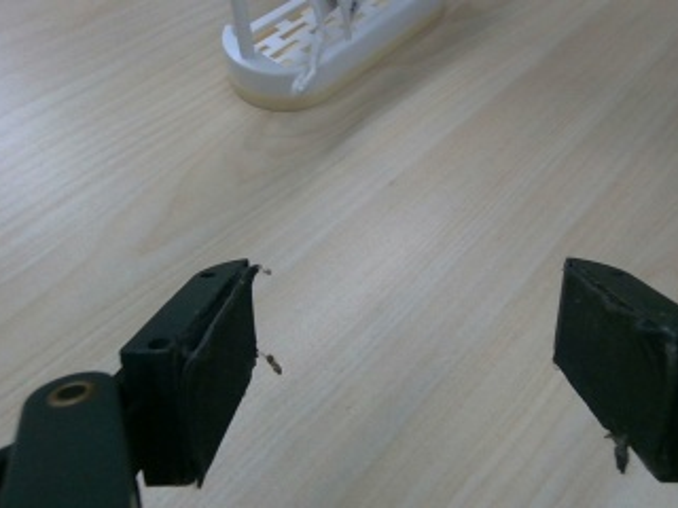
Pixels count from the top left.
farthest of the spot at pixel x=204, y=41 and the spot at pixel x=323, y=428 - The spot at pixel x=204, y=41.
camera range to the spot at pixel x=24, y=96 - 0.263 metres.
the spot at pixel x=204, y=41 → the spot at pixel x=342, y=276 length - 0.186 metres.
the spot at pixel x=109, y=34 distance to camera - 0.292 metres.
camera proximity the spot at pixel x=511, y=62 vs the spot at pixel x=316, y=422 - The spot at pixel x=316, y=422.
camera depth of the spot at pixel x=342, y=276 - 0.202 metres.
